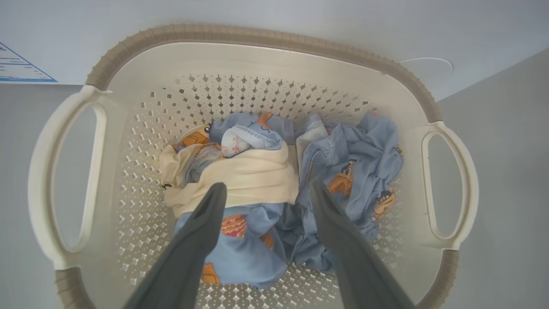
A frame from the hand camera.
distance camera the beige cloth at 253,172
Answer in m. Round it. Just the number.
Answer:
0.17
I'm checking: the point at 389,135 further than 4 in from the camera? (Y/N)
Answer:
Y
